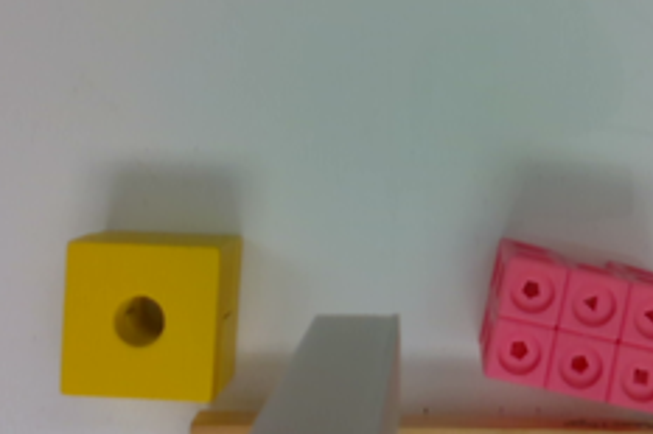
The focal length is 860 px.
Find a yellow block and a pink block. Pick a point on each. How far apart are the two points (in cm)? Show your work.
Yellow block: pixel (152, 295), depth ≈ 28.0 cm
Pink block: pixel (581, 365), depth ≈ 27.4 cm
Offset across the image ≈ 14.0 cm
Depth offset = 28.0 - 27.4 = 0.6 cm
Total distance = √(offset across the image² + depth offset²) = √(14.0² + 0.6²) = 14.0 cm
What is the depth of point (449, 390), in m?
0.308
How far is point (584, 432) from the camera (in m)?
0.289
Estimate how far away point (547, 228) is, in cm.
30.8
